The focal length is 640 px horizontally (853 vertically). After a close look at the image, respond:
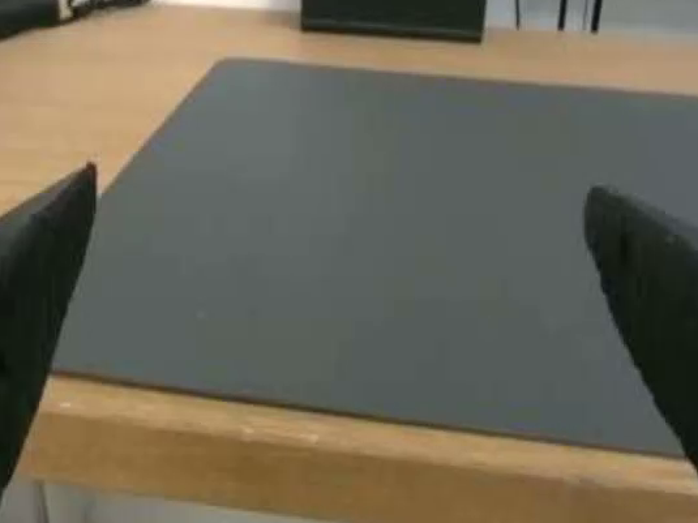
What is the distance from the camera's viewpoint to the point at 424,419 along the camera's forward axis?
0.219 metres

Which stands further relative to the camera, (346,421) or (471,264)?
(471,264)

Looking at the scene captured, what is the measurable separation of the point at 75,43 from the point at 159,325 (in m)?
0.436

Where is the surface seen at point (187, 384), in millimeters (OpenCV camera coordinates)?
(-57, 32, 221)

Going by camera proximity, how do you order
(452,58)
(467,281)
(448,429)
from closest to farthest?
(448,429) → (467,281) → (452,58)

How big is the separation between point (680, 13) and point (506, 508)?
3.241 m

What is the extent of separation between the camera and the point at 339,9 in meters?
0.679

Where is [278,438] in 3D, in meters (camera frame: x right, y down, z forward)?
(-0.024, 0.045, 0.218)

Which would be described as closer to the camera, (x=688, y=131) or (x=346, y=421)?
(x=346, y=421)

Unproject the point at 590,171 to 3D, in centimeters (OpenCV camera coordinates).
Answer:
(14.5, -4.1, 39.8)

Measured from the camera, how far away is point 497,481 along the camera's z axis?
21.5 cm

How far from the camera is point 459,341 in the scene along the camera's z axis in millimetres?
251

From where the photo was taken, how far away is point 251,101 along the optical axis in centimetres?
46.9

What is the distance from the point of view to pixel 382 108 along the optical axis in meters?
0.467

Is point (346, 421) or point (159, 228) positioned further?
point (159, 228)

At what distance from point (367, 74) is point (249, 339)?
0.329m

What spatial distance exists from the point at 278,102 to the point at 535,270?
9.44 inches

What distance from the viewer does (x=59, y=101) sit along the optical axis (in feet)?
1.478

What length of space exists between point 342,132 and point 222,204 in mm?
120

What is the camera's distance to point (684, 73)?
24.12 inches

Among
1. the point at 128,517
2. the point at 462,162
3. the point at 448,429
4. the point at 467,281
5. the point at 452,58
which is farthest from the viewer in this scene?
the point at 128,517

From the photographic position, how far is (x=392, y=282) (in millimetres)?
278

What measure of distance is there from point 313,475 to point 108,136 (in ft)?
0.855
